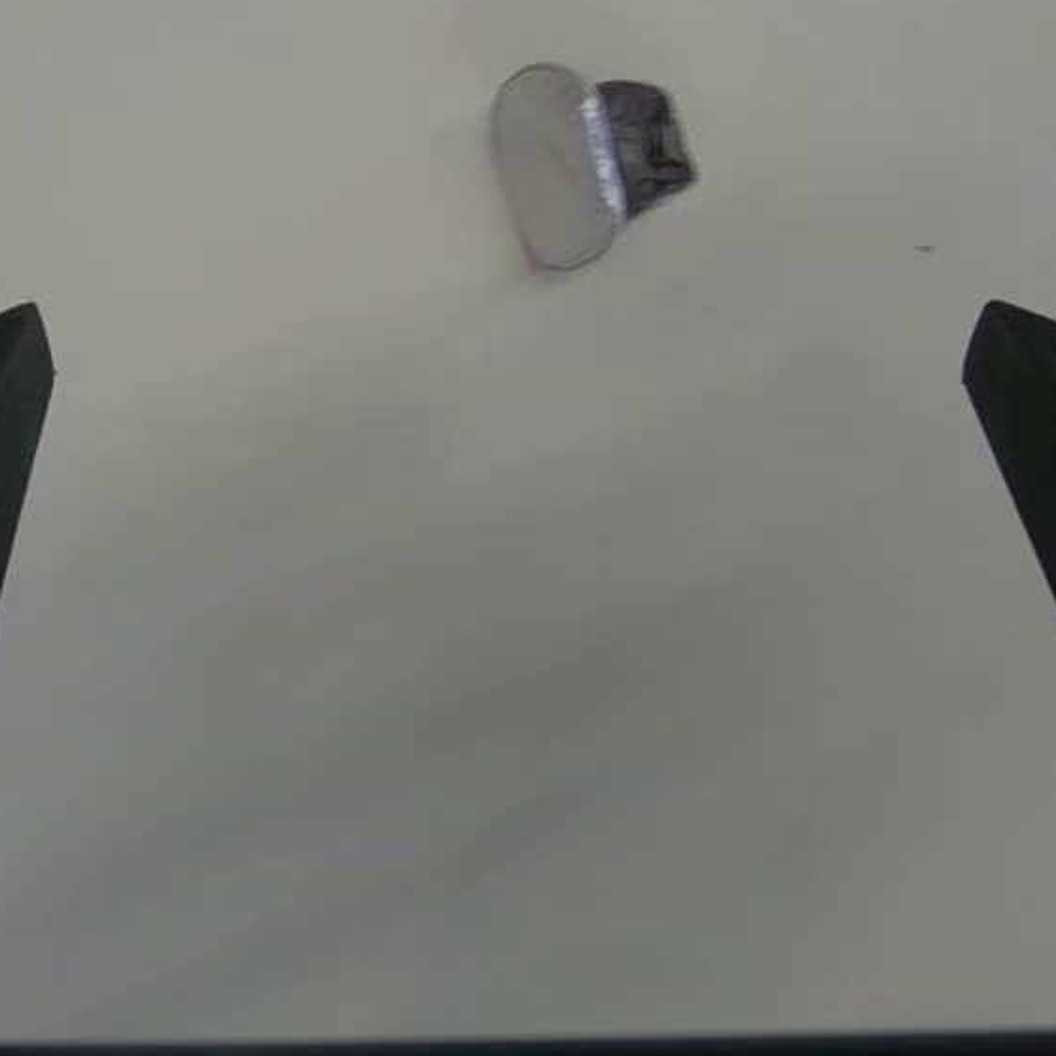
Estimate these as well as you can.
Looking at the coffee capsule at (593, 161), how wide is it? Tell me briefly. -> 34 mm or so.
